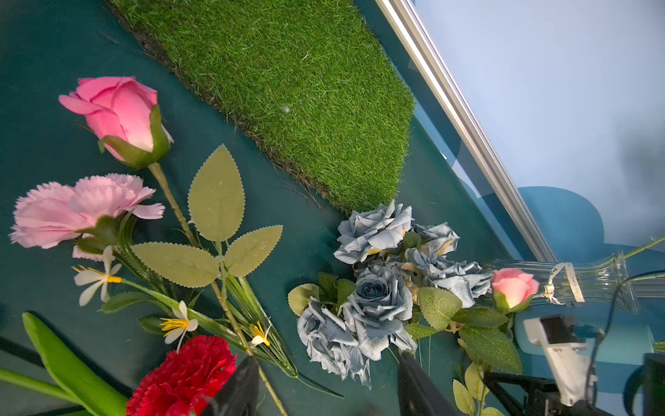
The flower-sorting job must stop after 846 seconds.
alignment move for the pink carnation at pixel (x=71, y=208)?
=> Left: 145 mm, up: 36 mm.
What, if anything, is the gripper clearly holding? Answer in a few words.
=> Nothing, as far as visible.
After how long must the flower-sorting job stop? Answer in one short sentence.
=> It must stop after 846 seconds.
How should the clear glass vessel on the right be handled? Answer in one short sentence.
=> Grip it gently and avoid knocking it, since glass can break.
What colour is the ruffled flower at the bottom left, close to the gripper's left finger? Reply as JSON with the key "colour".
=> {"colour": "red"}
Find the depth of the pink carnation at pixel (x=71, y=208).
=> About 132 mm.
